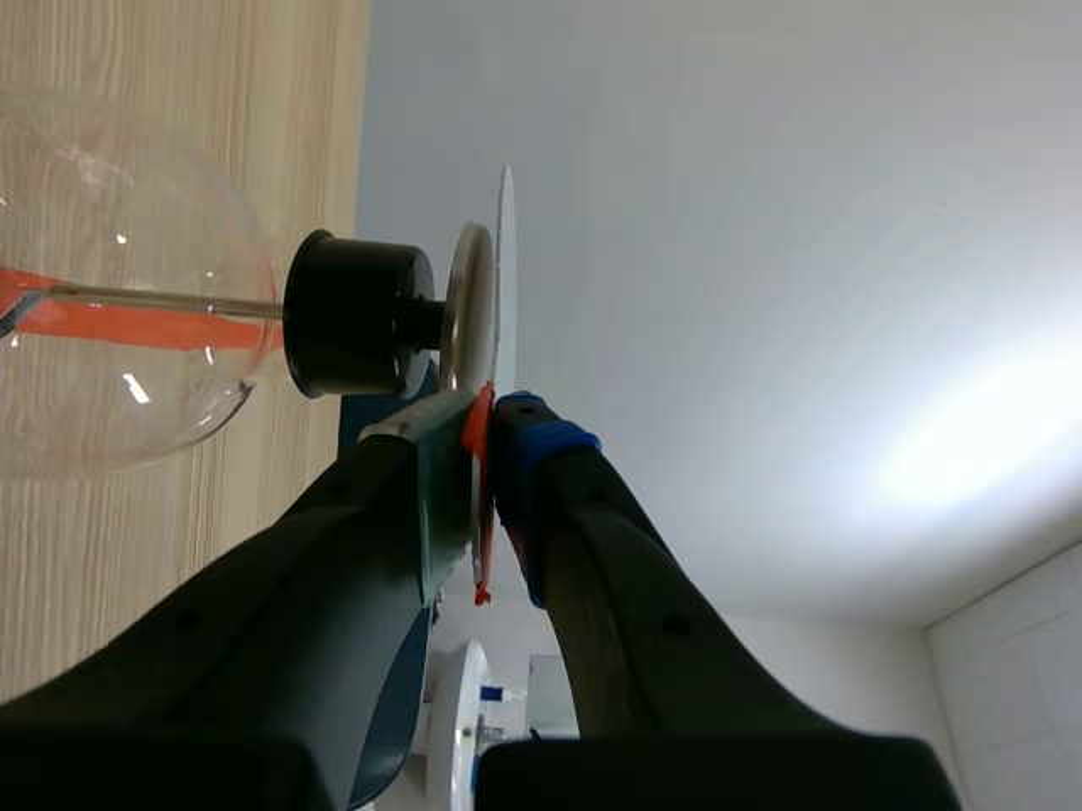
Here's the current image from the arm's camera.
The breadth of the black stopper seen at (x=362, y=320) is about 3.3 cm.
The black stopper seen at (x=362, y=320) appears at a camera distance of 14.0 cm.
